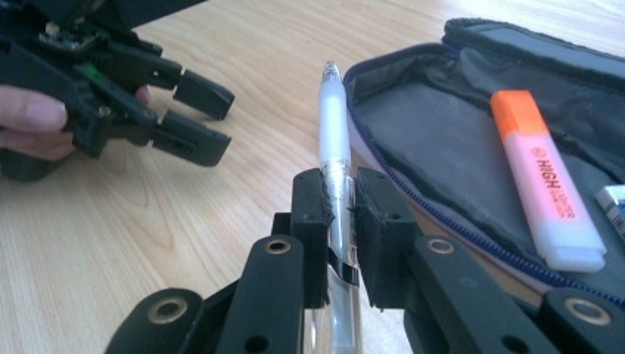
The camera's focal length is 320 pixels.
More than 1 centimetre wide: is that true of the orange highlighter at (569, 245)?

Yes.

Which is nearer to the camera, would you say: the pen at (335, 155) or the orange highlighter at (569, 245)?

Going with the pen.

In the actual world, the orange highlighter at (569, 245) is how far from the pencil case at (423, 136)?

Around 10.0 centimetres.

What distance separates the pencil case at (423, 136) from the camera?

Roughly 21.4 centimetres.

